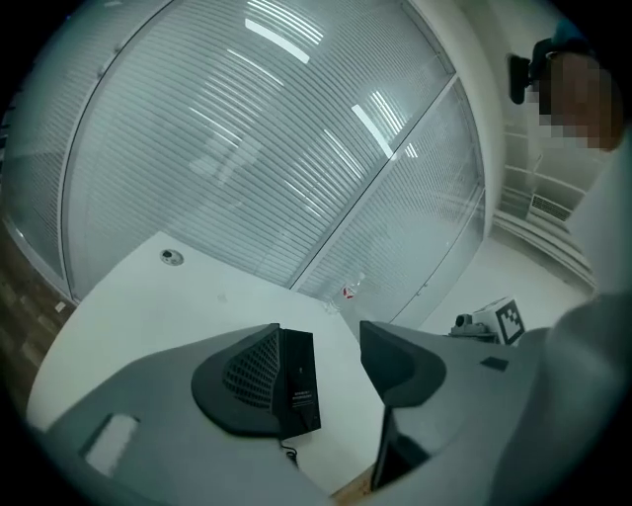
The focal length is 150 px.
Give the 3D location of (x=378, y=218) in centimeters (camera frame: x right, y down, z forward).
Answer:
(29.3, -16.1, 67.4)

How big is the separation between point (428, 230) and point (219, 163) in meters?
1.16

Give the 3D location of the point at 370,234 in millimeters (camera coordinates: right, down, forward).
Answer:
(261, -87, 700)

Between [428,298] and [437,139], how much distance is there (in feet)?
5.01

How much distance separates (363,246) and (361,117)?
0.56 meters

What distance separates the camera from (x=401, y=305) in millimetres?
1193

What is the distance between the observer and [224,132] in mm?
324

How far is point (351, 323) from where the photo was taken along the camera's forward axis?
1030 millimetres

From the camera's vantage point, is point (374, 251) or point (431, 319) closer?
point (374, 251)

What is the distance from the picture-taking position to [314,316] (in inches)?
22.59

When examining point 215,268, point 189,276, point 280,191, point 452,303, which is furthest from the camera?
point 452,303

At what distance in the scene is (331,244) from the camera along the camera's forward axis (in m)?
0.59

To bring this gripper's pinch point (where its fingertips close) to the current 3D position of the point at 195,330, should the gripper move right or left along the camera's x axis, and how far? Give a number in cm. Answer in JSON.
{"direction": "left", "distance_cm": 25.4}

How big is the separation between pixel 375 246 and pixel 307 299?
1.437 feet

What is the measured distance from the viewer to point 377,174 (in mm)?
519

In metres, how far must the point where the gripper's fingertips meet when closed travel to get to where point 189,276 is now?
0.40

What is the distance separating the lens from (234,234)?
0.48 meters

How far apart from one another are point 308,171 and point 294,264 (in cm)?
36.9

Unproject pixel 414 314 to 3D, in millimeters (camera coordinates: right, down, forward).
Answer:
(1085, 700, 1429)

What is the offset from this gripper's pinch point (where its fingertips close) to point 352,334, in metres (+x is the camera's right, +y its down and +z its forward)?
(0.152, 0.325, 0.517)

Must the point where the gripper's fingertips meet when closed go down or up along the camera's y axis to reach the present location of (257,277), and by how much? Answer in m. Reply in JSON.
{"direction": "down", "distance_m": 0.040}

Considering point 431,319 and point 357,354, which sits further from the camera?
point 431,319

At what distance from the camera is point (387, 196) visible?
2.066ft

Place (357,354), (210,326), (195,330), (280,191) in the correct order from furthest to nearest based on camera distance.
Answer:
(357,354) → (280,191) → (210,326) → (195,330)

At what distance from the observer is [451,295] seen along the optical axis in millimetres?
1711

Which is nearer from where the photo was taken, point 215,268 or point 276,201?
point 215,268

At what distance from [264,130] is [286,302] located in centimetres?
58.2
